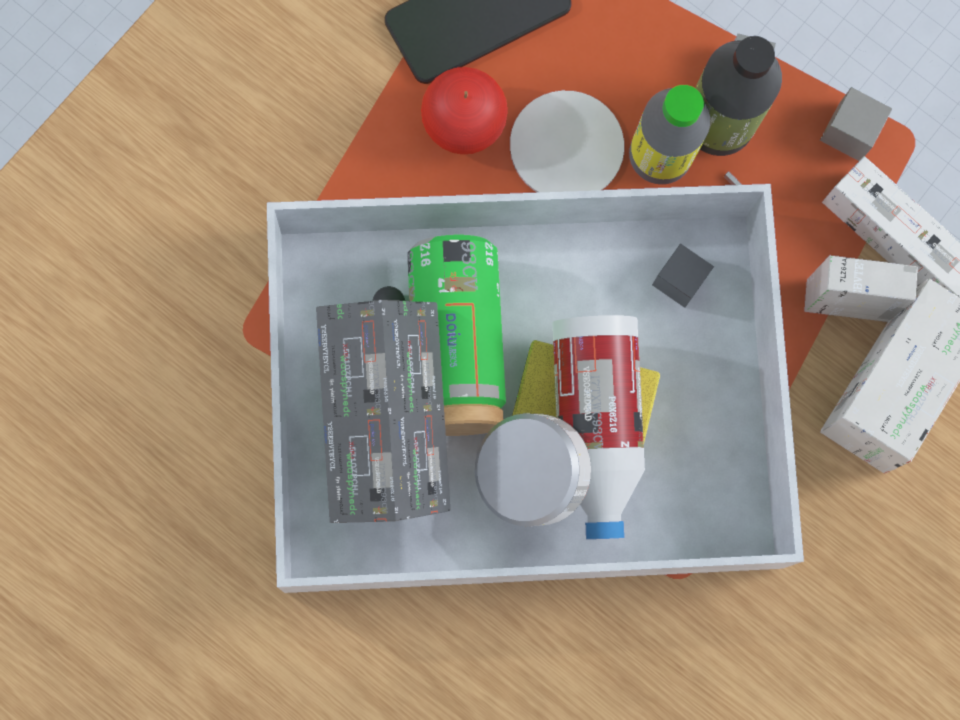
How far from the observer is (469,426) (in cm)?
130.0

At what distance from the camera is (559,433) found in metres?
1.24

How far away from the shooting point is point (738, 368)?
137.0 centimetres

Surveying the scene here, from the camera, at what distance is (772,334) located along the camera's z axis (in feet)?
4.32

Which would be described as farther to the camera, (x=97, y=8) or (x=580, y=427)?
(x=97, y=8)

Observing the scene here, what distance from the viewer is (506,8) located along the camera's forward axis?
1.42 meters

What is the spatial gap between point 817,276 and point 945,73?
1.12 m

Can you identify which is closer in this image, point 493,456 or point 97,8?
point 493,456

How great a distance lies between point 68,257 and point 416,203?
0.30m

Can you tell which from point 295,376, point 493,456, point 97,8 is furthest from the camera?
point 97,8

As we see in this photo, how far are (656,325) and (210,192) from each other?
1.269 ft

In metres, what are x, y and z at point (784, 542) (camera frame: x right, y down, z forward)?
(0.239, 0.143, 1.305)

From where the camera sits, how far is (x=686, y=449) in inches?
53.34

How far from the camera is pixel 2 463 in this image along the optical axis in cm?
133.4

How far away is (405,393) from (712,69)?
35.3 cm

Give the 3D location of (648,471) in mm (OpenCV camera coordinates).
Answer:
(137, 90, 1350)

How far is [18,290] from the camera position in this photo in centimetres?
136.3
